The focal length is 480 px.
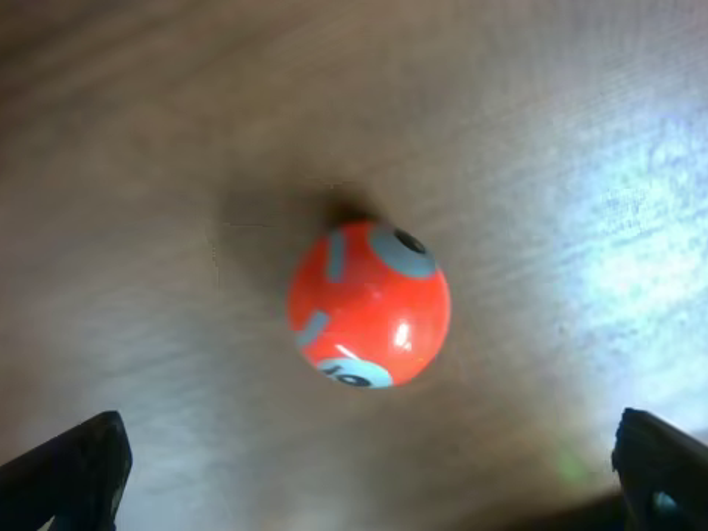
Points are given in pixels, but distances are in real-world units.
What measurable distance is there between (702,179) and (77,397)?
0.292m

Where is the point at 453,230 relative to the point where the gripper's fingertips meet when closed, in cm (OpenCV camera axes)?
(4.0, -4.9, 10.2)

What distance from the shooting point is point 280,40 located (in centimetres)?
16.4

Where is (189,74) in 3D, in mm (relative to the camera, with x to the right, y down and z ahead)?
(-58, -67, 168)

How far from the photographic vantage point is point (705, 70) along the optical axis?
0.173 m

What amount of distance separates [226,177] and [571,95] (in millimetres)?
133

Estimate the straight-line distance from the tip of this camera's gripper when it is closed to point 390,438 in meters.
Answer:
0.161

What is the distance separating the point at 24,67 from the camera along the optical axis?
165 millimetres

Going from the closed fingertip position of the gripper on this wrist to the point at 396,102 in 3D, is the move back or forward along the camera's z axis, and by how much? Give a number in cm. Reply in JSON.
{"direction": "forward", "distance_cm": 7.9}

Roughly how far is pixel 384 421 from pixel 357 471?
0.037 meters

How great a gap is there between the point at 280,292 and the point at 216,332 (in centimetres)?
3.6

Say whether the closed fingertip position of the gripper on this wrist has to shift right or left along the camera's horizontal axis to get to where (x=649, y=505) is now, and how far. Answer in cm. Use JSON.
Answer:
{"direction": "right", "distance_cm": 4.8}

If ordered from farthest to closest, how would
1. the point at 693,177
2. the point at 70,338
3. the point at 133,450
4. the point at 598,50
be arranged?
the point at 133,450
the point at 70,338
the point at 693,177
the point at 598,50

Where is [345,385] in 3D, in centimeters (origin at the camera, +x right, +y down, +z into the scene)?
(-0.4, 5.8, 23.0)

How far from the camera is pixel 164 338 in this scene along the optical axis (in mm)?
214

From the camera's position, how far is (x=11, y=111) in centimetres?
17.1

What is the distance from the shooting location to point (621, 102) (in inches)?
6.97

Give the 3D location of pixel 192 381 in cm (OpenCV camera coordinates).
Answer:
(-7.5, 5.4, 22.5)

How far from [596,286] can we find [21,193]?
24.0 cm

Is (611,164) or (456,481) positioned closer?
(611,164)

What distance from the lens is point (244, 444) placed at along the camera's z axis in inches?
9.59

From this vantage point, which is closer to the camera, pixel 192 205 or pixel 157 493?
pixel 192 205

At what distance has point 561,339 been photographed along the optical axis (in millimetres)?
223

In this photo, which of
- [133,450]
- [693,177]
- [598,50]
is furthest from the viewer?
[133,450]

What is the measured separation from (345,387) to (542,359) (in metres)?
0.095

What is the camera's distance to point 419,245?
164 millimetres
